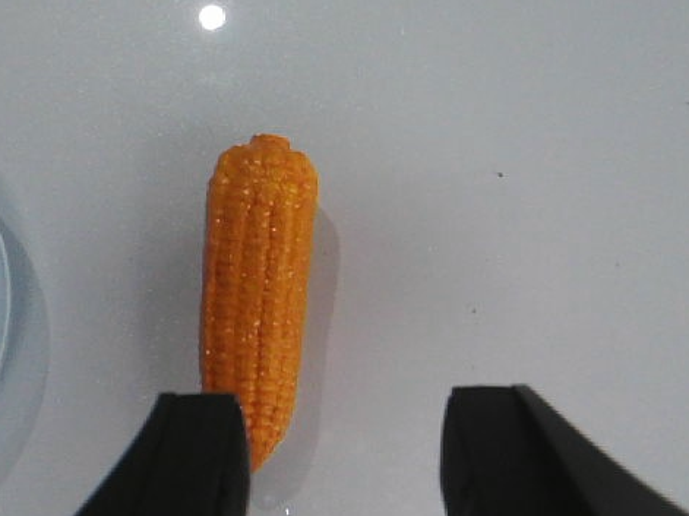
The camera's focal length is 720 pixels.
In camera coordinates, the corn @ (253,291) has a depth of 29 cm.
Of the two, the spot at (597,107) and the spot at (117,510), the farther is the spot at (597,107).
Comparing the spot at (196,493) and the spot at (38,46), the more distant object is the spot at (38,46).
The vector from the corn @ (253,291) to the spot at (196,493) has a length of 20 cm.
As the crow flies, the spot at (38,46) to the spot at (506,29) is 23 cm.
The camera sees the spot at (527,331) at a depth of 32 cm.
